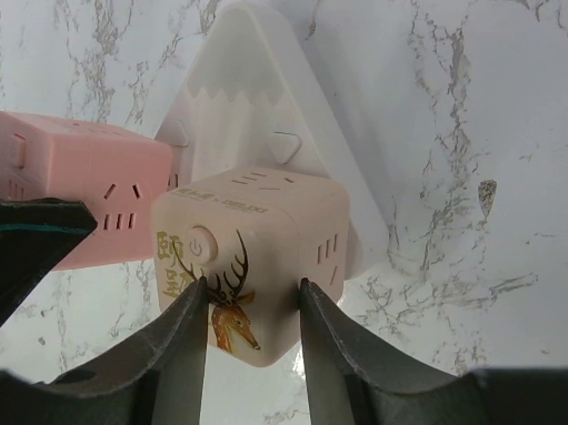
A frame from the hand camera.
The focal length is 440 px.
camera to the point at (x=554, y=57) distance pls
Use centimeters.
17.9
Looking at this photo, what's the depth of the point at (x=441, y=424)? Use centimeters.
4.3
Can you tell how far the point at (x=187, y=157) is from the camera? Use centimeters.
22.3
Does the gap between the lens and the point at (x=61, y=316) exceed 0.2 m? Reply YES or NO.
YES
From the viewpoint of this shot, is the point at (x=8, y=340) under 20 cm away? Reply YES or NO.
NO
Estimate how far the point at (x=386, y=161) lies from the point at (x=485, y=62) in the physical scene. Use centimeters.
5.8
